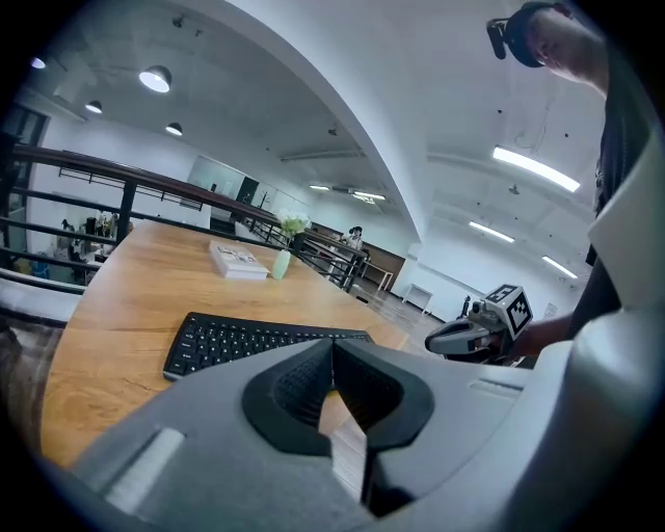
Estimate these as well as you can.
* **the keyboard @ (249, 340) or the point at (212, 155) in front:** The keyboard @ (249, 340).
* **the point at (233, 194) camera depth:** 5.1 meters.
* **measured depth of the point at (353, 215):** 5.9 meters.
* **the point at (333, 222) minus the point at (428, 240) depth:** 1.3 meters.
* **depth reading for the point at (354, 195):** 5.4 meters.
